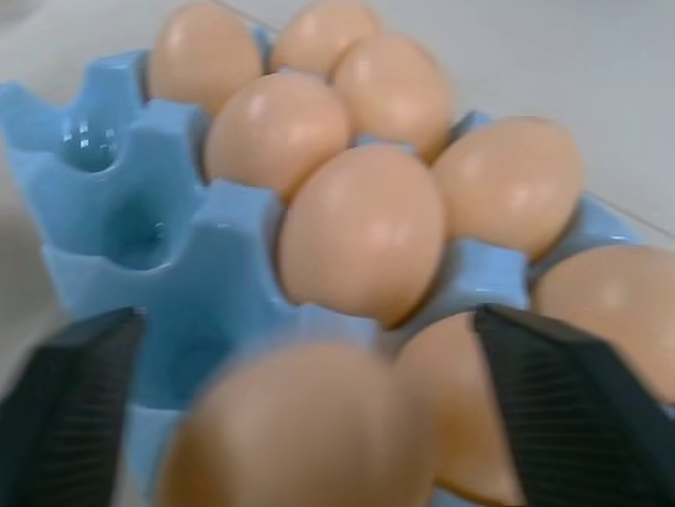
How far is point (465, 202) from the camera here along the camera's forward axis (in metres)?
0.170

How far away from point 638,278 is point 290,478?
0.321 ft

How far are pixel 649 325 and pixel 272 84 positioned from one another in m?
0.119

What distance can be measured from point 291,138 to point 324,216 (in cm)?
3.2

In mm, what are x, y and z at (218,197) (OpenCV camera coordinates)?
(-32, -15, 156)

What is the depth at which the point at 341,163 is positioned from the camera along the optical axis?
15.7 centimetres

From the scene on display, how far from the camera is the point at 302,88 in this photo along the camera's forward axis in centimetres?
17.6

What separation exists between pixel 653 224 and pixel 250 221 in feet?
0.533

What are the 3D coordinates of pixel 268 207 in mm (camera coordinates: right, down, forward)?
(-19, -13, 159)

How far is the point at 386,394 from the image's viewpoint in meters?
0.106

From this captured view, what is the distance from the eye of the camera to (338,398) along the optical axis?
0.336 feet

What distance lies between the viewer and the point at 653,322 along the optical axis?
0.445 feet

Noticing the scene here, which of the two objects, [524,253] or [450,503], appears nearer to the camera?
[450,503]

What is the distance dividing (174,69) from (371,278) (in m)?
0.113

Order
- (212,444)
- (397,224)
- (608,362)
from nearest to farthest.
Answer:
(608,362) → (212,444) → (397,224)

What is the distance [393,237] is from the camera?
148 mm

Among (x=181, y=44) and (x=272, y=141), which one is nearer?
(x=272, y=141)

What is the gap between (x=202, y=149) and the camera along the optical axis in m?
0.187

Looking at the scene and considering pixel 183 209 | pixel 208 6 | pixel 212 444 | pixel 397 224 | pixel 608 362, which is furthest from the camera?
pixel 208 6

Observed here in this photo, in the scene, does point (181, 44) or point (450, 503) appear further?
point (181, 44)

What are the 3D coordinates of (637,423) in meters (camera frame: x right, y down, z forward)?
(0.033, 0.019, 0.066)

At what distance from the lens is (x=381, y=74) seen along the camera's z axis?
196 millimetres

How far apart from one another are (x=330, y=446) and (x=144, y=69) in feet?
0.556
